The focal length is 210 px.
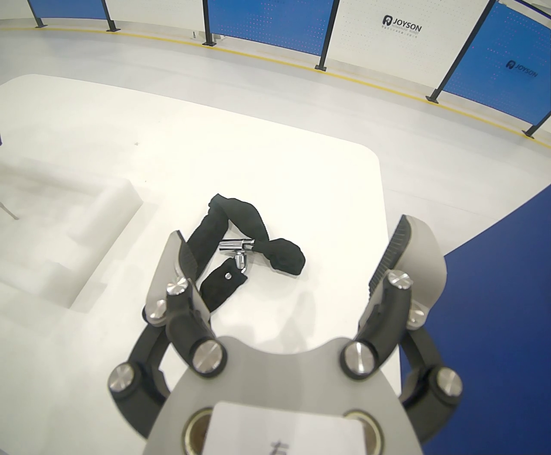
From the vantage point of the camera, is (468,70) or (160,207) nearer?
(160,207)

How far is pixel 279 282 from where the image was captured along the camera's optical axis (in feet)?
0.864

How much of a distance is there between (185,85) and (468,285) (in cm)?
238.0

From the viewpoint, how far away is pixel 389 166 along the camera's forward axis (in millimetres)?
1547

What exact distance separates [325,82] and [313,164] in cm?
242.5

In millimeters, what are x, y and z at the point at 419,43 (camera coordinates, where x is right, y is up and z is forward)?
(1543, 1925, 2119)

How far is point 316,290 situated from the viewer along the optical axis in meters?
0.265

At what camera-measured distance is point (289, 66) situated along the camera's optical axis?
246.2cm

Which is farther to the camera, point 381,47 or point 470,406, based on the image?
point 381,47

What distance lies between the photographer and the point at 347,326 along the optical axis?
24.3 cm

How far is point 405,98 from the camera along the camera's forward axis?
7.916ft

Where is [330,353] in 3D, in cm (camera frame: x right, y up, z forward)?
(1.5, -4.1, 5.9)

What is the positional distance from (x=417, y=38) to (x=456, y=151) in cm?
138.3

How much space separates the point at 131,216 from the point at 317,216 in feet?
0.924

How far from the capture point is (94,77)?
5.723ft

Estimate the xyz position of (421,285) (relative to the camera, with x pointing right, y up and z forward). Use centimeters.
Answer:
(5.2, -2.6, 7.4)

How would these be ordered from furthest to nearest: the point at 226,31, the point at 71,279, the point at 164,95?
1. the point at 226,31
2. the point at 164,95
3. the point at 71,279

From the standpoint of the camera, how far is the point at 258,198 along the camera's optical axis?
0.340 meters

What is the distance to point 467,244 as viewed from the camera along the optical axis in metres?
0.407

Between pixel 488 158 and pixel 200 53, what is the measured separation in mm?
3359

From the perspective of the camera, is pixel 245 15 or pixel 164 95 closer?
pixel 164 95

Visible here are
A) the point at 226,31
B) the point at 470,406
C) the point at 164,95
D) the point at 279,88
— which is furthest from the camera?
the point at 226,31

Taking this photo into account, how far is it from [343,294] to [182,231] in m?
0.236
